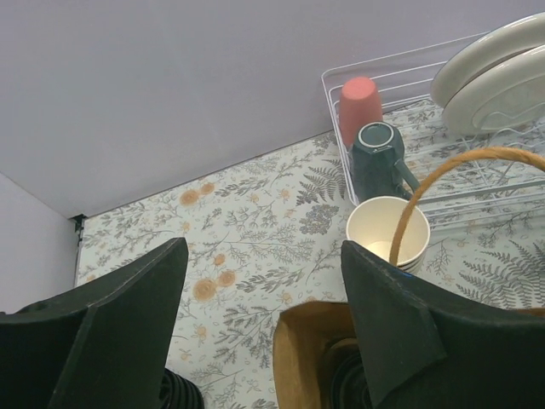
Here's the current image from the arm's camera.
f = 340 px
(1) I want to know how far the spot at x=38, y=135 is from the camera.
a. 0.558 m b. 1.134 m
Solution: a
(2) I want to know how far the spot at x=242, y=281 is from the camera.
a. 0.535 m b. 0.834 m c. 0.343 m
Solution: a
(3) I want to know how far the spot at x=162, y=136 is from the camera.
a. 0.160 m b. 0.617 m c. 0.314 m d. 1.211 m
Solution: b
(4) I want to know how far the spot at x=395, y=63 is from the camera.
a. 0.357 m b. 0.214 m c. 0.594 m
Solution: c
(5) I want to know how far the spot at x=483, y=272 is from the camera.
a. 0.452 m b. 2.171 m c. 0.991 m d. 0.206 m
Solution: a
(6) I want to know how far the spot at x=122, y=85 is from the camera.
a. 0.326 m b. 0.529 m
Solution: b
